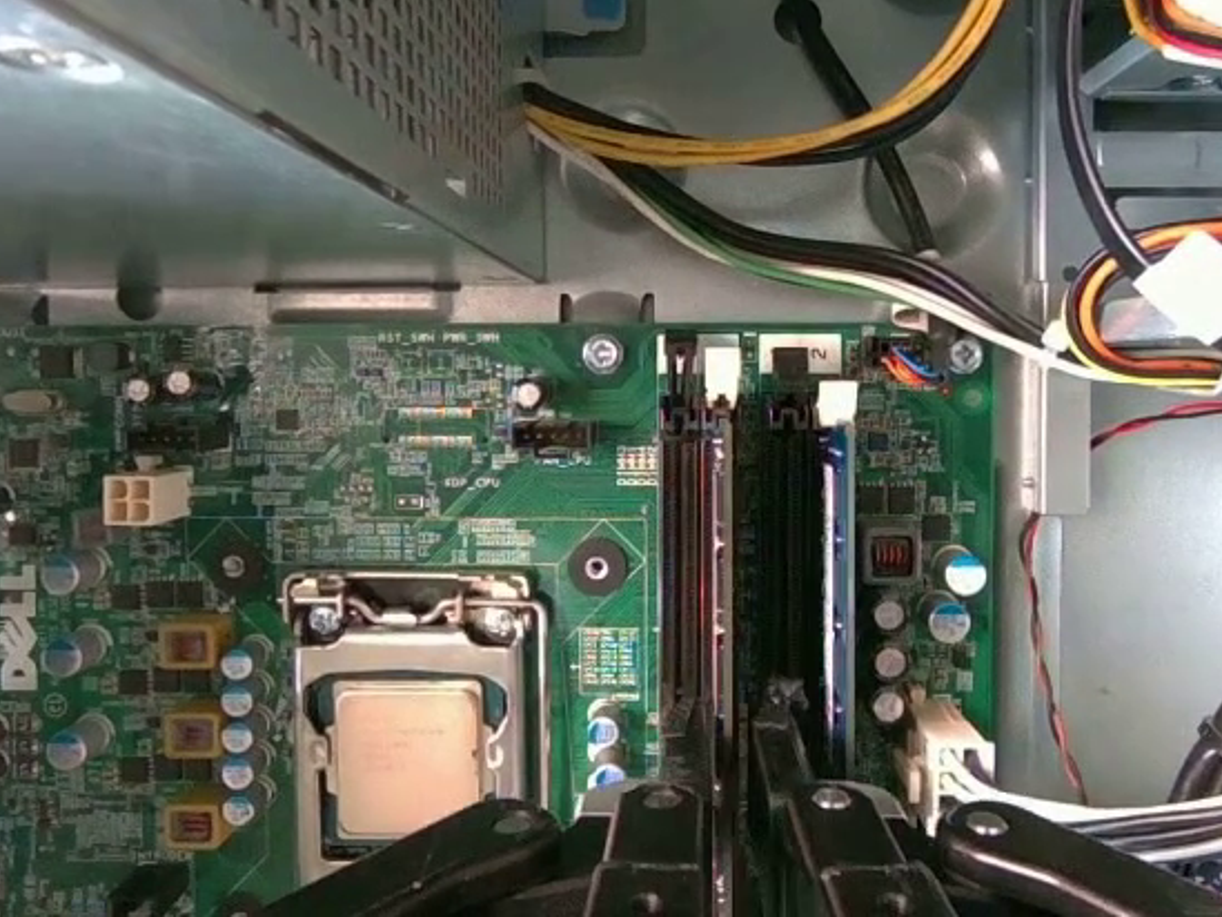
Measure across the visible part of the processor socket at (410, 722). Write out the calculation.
Real size ≈ 5.1 cm
Opposite edges: (295, 729), (548, 714)
Apparent size = √((548 - 295)² + (729 - 714)²) = 253 px
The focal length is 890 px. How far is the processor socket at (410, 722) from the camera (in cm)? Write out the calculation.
Depth = focal length × real size / apparent size = 890 × 5.1 / 253 = 17.9 cm
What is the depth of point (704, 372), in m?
0.17
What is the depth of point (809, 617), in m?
0.16
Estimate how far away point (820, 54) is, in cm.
18.4
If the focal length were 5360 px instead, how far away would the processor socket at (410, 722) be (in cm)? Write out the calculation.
Depth = focal length × real size / apparent size = 5360 × 5.1 / 253 = 108.0 cm
